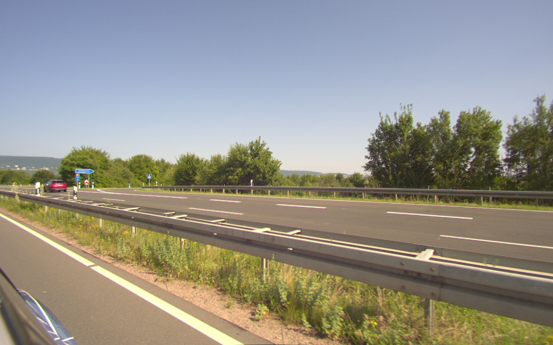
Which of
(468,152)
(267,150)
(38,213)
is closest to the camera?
(38,213)

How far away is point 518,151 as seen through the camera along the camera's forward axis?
17609mm

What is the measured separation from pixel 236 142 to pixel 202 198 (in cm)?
1229

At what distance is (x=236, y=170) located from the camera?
105 feet

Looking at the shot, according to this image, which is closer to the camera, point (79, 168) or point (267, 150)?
point (267, 150)

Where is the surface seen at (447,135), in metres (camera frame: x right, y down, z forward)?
(11.61, -2.34, 19.09)

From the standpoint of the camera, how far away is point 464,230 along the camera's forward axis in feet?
26.1

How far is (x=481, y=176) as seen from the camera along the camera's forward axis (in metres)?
17.2

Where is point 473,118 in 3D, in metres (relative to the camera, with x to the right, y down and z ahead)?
(11.67, -2.97, 16.67)

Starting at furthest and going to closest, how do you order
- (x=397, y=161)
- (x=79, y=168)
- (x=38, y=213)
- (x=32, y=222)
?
(x=79, y=168), (x=397, y=161), (x=38, y=213), (x=32, y=222)

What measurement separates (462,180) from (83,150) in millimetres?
83059

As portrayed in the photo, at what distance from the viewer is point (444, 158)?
18014 millimetres

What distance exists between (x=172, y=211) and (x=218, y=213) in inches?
108

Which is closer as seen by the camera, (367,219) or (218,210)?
(367,219)

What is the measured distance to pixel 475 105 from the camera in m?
18.1

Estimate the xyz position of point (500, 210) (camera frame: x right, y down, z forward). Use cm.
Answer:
(948, 156, 1194)

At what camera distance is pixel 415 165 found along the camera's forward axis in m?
22.0

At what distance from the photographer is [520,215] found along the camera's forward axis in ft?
33.8

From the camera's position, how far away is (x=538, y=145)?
16.0m

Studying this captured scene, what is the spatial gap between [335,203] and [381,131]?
885 cm

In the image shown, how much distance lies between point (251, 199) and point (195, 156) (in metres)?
24.9

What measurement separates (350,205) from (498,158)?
40.4 feet

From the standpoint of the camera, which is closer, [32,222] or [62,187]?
[32,222]
